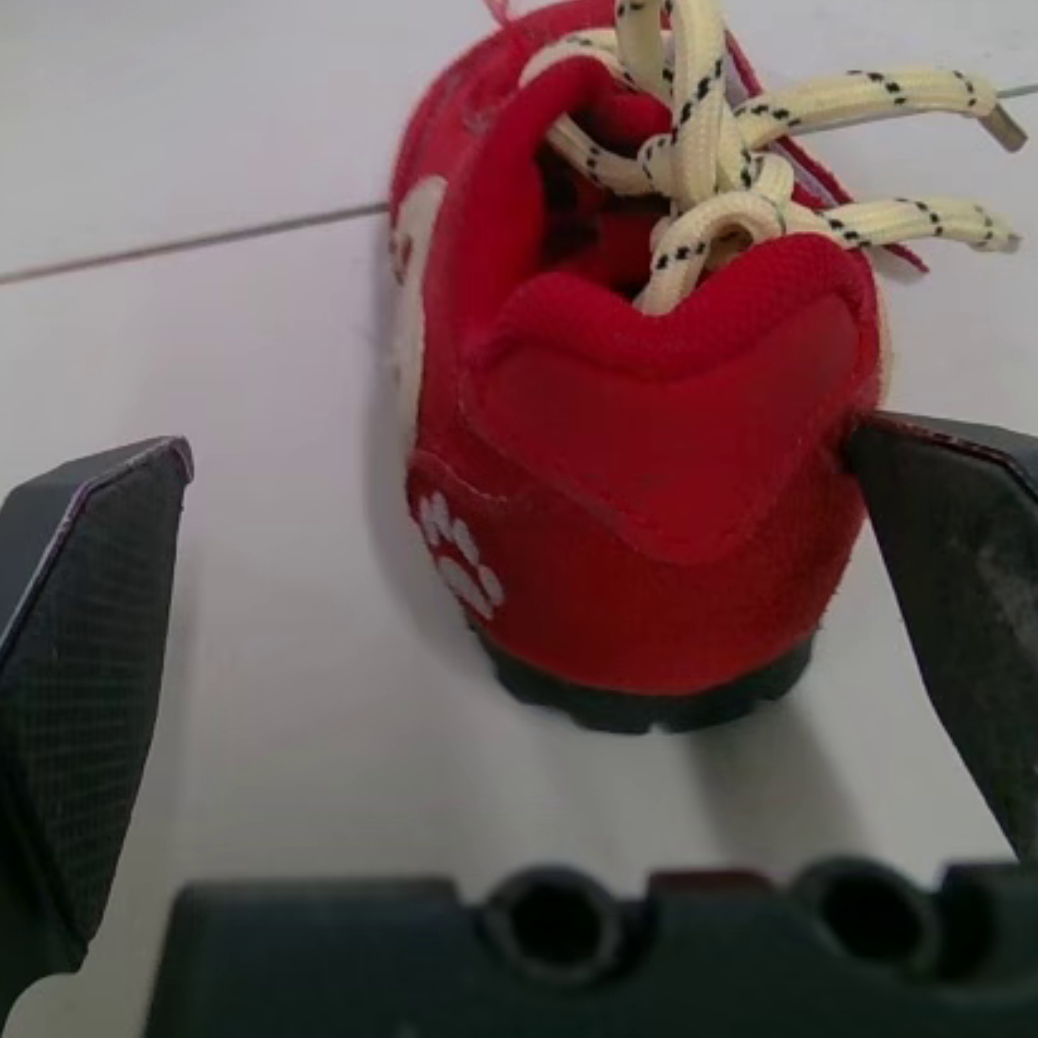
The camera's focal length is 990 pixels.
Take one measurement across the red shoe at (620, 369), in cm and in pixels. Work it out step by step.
Actual span ≈ 7.5 cm
Opposite edges: (484, 643), (759, 90)
Span in the image = √((759 - 484)² + (643 - 90)²) = 618 px
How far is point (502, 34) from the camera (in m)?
0.16
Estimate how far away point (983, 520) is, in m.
0.08
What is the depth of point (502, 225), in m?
0.11
